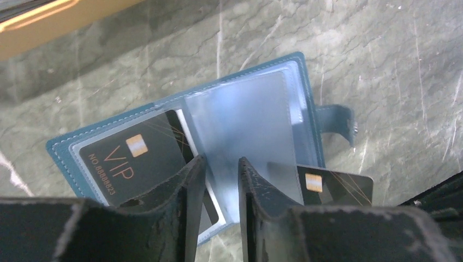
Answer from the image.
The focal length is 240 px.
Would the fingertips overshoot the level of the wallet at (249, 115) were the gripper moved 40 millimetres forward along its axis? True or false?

True.

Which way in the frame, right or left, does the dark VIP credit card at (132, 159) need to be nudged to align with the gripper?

Right.

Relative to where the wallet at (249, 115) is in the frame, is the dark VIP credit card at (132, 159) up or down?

Down.

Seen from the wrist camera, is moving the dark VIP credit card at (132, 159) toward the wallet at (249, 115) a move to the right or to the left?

Right.

